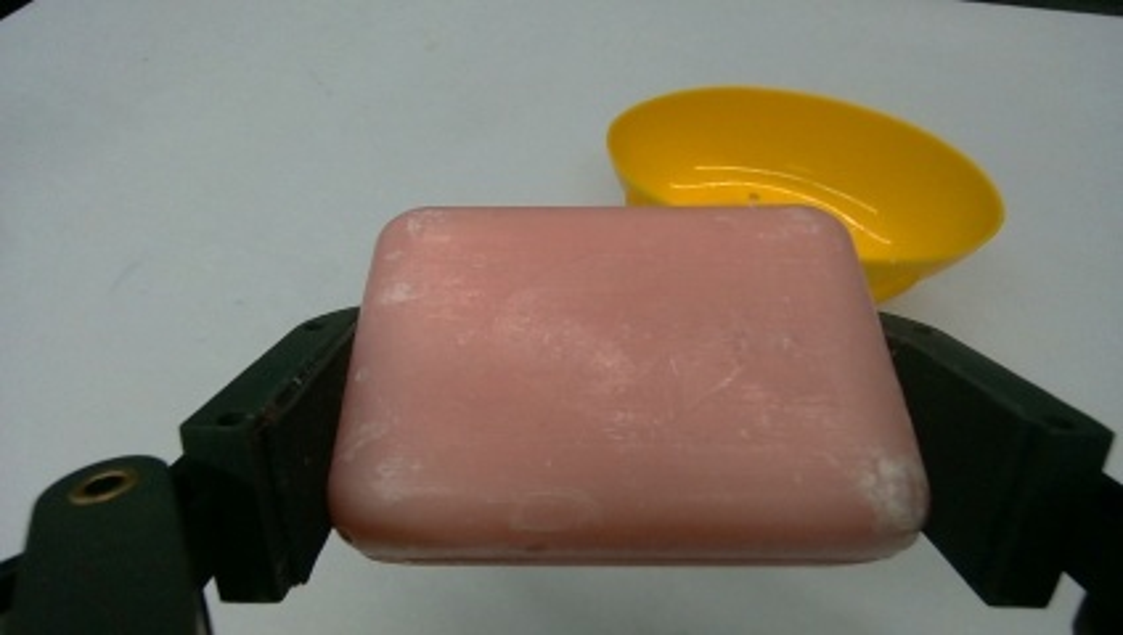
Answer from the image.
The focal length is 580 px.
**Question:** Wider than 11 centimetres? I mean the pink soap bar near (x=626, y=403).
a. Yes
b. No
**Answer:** b.

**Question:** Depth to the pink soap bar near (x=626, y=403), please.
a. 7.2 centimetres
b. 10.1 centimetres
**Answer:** a.

